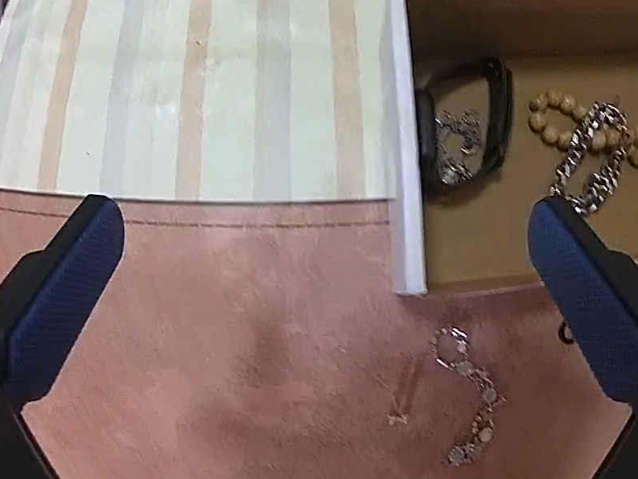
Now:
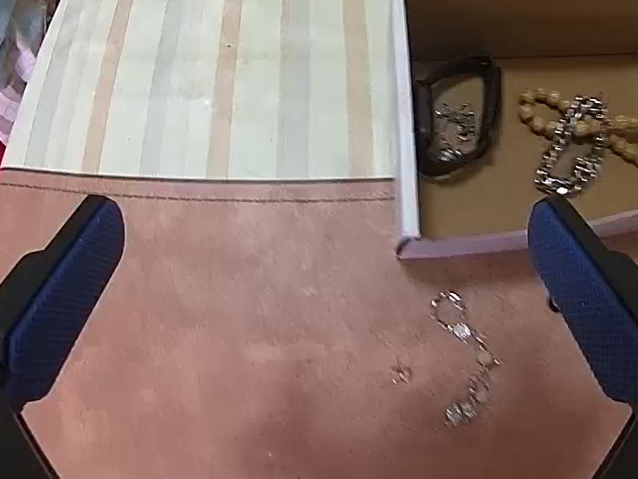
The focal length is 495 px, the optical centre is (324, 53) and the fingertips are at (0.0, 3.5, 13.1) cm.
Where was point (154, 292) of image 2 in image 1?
[123, 329]
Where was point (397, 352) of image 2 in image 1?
[393, 392]
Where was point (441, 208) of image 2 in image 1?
[442, 234]
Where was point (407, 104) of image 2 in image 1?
[409, 117]
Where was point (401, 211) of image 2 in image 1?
[402, 242]
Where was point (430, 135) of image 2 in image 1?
[433, 152]
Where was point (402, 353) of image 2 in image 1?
[399, 393]
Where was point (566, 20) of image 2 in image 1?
[586, 18]
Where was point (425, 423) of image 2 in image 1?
[424, 465]
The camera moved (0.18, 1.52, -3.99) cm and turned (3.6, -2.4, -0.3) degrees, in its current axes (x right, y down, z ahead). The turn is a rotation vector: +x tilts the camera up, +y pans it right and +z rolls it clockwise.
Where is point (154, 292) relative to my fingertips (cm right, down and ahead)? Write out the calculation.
Match in image 1: (123, 329)
Lens distortion: too large to triangulate
Depth ≈ 23.2 cm
Right of the camera ≈ -9.1 cm
Down from the camera ≈ 12.8 cm
Offset = (right, down, depth) − fingertips = (-9.1, 12.8, 23.2) − (0.0, 3.5, 13.1) = (-9.1, 9.3, 10.1) cm
Is that point where the fingertips would close? no
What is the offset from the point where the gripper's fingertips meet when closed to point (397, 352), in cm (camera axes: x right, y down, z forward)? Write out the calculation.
Match in image 1: (393, 392)
Lens distortion: too large to triangulate
Depth ≈ 21.1 cm
Right of the camera ≈ 3.6 cm
Down from the camera ≈ 14.8 cm
Offset = (right, down, depth) − fingertips = (3.6, 14.8, 21.1) − (0.0, 3.5, 13.1) = (3.6, 11.3, 8.0) cm
Is that point where the fingertips would close? no
